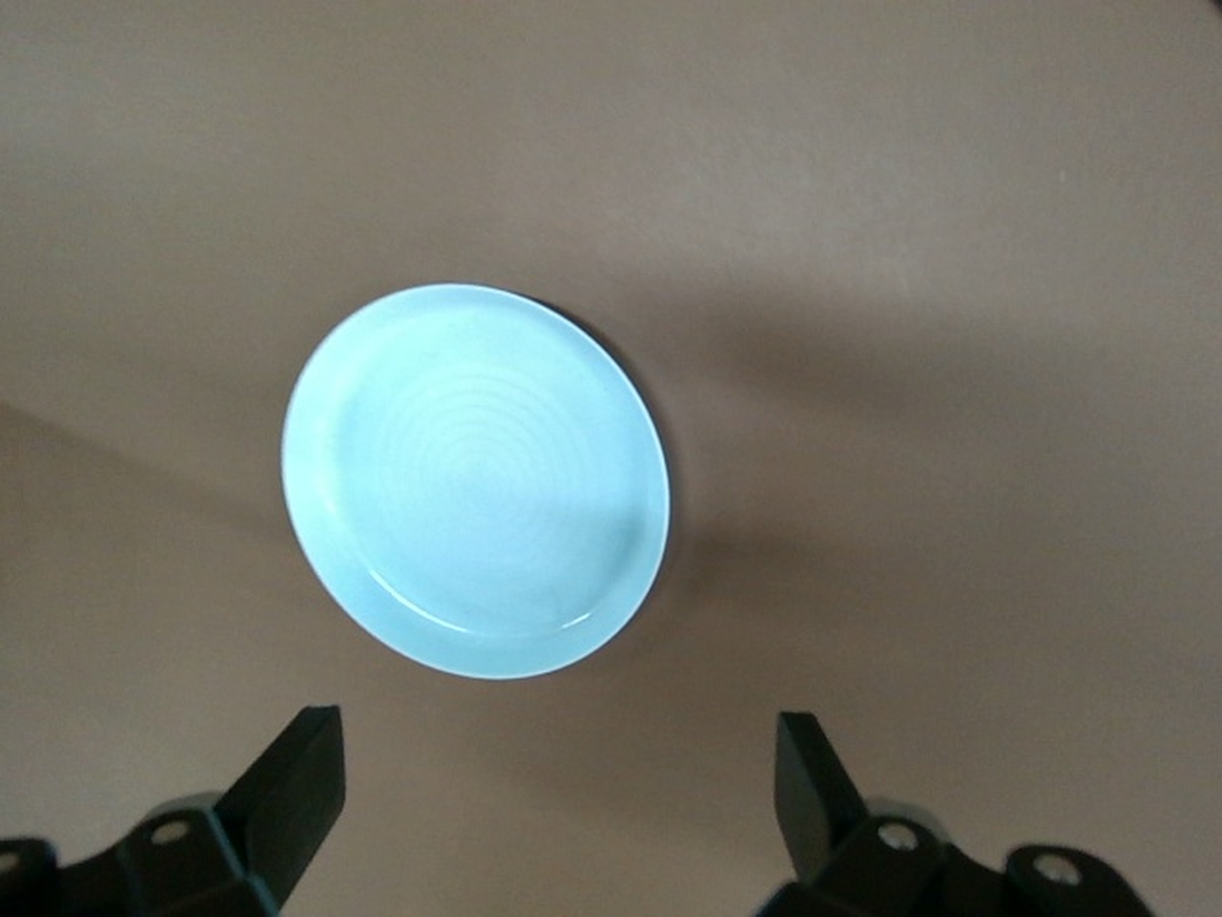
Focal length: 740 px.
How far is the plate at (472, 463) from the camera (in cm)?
35.1
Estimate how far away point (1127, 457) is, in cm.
28.3
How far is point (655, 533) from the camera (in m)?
0.323
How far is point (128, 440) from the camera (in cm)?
38.8
